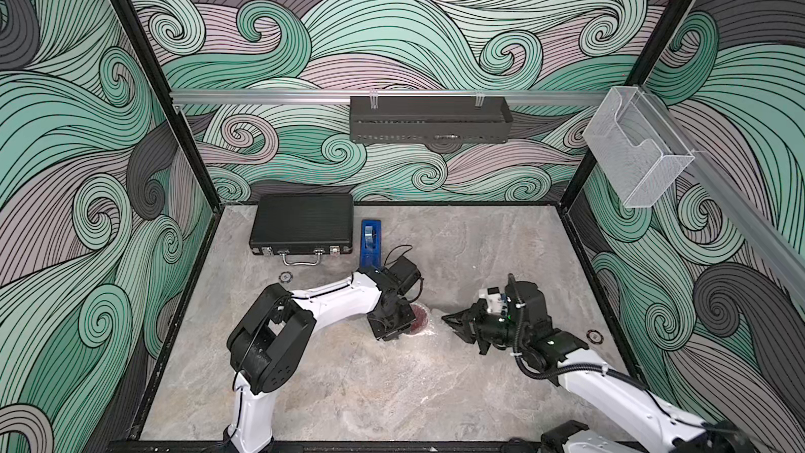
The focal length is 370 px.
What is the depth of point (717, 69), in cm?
73.4
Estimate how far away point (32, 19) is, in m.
0.609
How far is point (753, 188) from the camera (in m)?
0.663
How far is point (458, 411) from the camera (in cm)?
82.0
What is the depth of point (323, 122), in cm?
105.6
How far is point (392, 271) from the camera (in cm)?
76.1
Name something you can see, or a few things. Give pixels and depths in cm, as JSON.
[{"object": "black carrying case", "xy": [325, 227], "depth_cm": 110.1}]
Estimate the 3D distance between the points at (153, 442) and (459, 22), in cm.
114.9
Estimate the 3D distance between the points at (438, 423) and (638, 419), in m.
0.431
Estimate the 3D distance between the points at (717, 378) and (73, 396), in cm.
124.7
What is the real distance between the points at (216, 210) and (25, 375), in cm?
73.8
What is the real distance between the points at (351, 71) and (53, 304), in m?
0.804
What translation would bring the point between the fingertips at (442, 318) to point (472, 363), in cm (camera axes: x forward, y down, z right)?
7.7, 12.7, 8.7
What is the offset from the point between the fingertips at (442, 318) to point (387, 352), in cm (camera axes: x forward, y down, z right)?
9.6, 10.6, -11.7
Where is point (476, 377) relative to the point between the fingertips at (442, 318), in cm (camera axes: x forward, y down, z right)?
5.8, 15.2, 9.1
